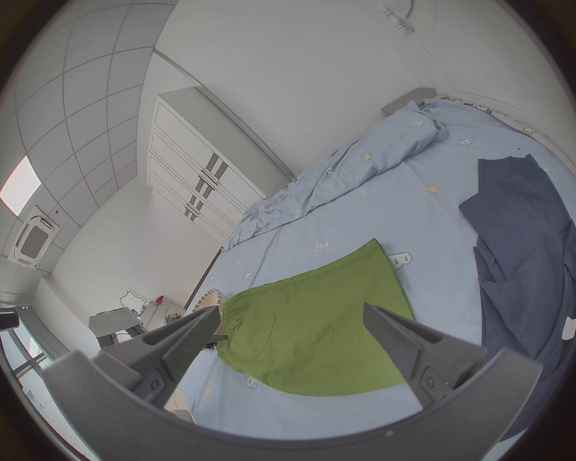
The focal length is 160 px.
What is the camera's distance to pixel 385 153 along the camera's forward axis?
1.445 ft

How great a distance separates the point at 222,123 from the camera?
1341 millimetres

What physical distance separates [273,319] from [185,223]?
3.411 metres

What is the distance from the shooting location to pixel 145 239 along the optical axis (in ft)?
8.524

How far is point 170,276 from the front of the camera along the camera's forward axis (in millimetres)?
2800

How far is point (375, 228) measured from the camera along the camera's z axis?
13.88 inches

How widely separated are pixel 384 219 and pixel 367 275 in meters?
0.166

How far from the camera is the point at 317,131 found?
1319mm

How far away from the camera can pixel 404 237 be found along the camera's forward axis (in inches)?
10.86

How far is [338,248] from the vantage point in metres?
0.404

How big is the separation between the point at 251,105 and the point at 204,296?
5.591 ft

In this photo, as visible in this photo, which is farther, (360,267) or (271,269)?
(271,269)

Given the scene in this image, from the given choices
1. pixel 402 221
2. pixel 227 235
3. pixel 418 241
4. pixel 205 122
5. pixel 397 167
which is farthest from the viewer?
pixel 227 235

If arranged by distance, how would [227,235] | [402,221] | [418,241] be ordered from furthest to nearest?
1. [227,235]
2. [402,221]
3. [418,241]

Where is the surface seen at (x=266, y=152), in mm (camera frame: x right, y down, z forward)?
(-229, -892, 1644)

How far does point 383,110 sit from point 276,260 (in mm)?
1391

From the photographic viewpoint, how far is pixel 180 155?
1363mm

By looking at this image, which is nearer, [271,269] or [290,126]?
[271,269]

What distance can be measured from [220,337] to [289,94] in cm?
173.3

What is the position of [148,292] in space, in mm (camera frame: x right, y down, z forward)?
(-2820, 1234, 2375)

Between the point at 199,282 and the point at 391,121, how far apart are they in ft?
13.320

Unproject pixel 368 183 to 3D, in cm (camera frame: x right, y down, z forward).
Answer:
(28.5, -16.6, 49.3)

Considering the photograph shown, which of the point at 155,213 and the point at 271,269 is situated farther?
the point at 155,213
